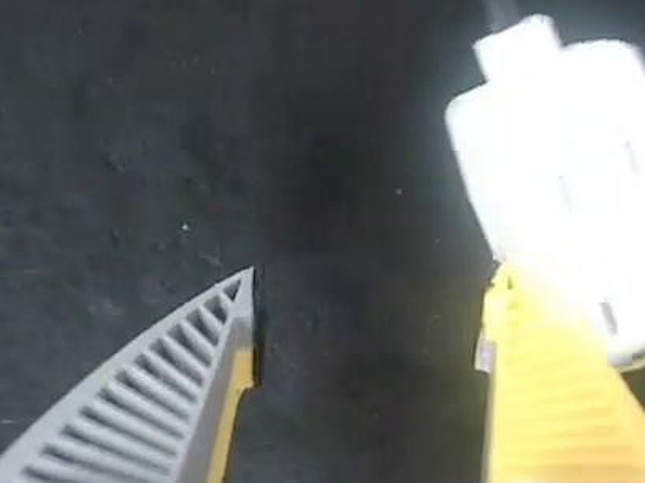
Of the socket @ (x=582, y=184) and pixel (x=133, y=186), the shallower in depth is the socket @ (x=582, y=184).
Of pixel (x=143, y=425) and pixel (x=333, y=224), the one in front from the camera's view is pixel (x=143, y=425).
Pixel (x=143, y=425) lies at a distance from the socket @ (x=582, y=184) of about 8 centimetres.
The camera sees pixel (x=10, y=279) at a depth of 15 centimetres.
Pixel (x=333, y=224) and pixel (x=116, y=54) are 5 centimetres apart.
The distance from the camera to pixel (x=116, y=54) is 13 centimetres.
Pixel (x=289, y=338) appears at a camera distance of 15 centimetres.
